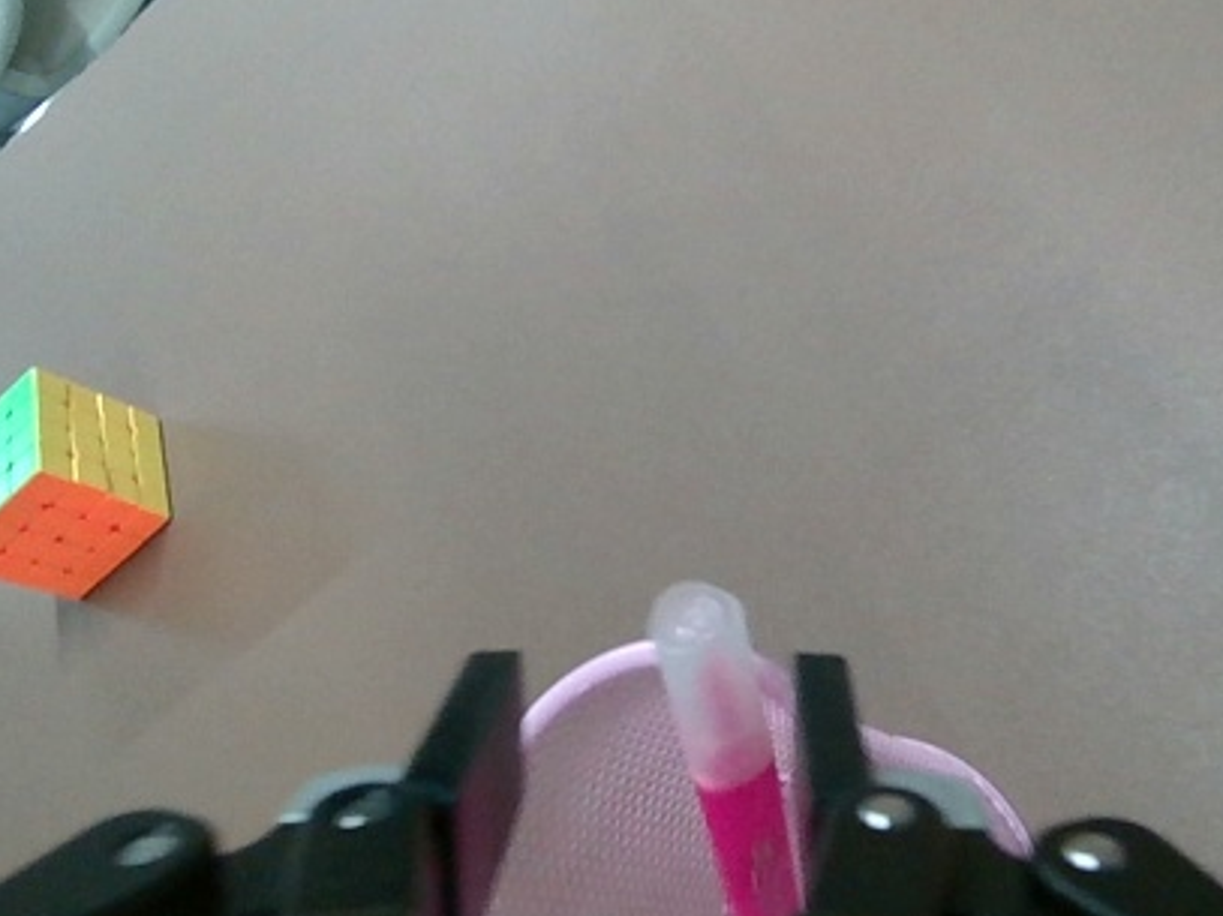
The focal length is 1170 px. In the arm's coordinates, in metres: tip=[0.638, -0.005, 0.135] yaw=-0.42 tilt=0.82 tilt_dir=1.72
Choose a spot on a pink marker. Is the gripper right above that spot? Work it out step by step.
Pink marker: pixel (722, 746)
Where the gripper would land: (770, 806)
Gap right in the image ≈ -0.002 m
Gap up in the image ≈ 0.008 m
Image right, in the arm's axes = (cos(yaw), sin(yaw)) = (cos(-0.42), sin(-0.42)) = (0.913, -0.408)
Image up, in the arm's axes = (-sin(yaw), cos(yaw)) = (0.408, 0.913)
Move = gap right × image right + gap up × image up = -0.002 × (0.913, -0.408) + 0.008 × (0.408, 0.913) = (0.001, 0.008) m
Goal = tip + move = (0.638, -0.005) + (0.001, 0.008) = (0.639, 0.003) m
Length of the move = √(0.001² + 0.008²) = 0.008 m
Lined up (within 0.02 m)? 0.008 < 0.02, so yes
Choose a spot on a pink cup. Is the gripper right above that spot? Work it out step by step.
Pink cup: pixel (578, 869)
Where the gripper would land: (770, 806)
Gap right in the image ≈ -0.060 m
Gap up in the image ≈ -0.001 m
Image right, in the arm's axes = (cos(yaw), sin(yaw)) = (cos(-0.42), sin(-0.42)) = (0.913, -0.408)
Image up, in the arm's axes = (-sin(yaw), cos(yaw)) = (0.408, 0.913)
Move = gap right × image right + gap up × image up = -0.060 × (0.913, -0.408) + (-0.001) × (0.408, 0.913) = (-0.055, 0.024) m
Goal = tip + move = (0.638, -0.005) + (-0.055, 0.024) = (0.583, 0.019) m
Length of the move = √((-0.055)² + 0.024²) = 0.060 m
Lined up (within 0.02 m)? 0.060 ≥ 0.02, so no
